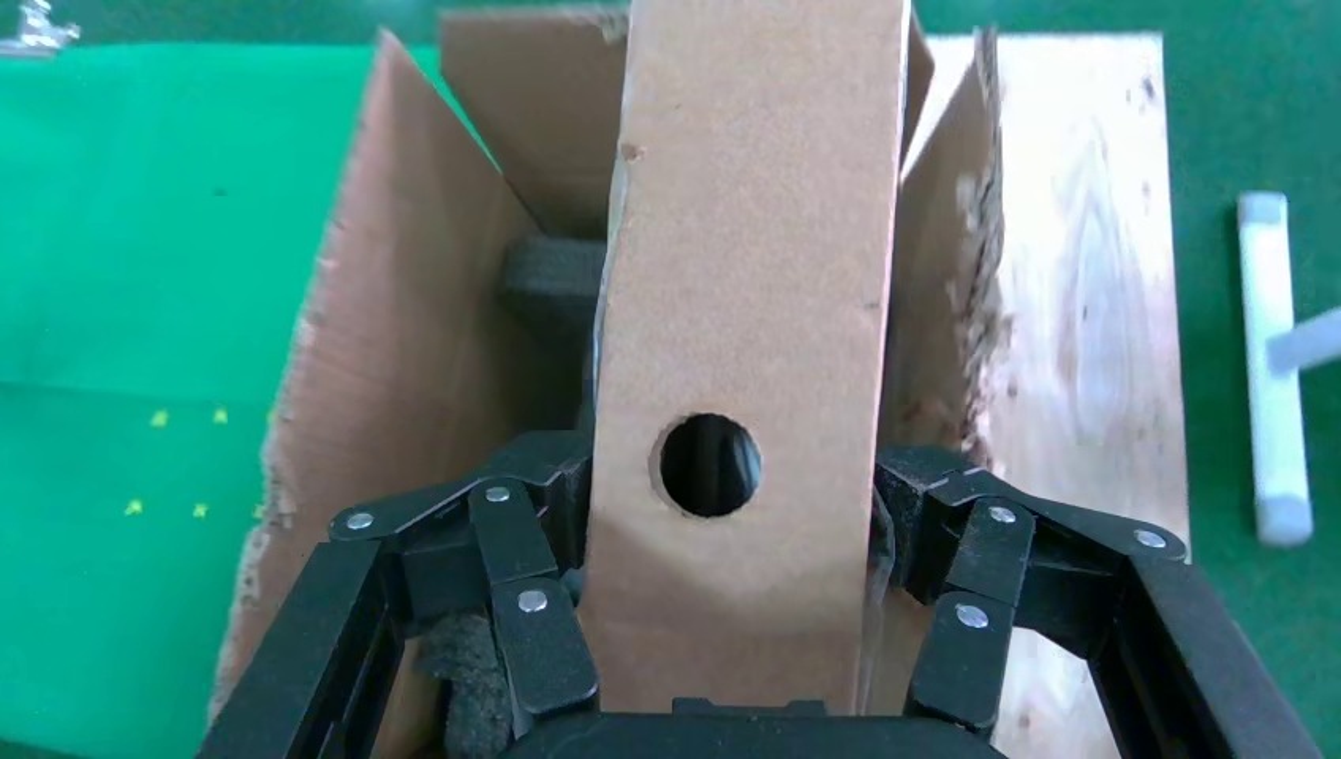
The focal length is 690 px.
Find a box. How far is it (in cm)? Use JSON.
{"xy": [744, 285], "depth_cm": 11.9}
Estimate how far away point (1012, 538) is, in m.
0.101
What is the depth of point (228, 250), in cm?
53.3
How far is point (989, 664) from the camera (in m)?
0.078
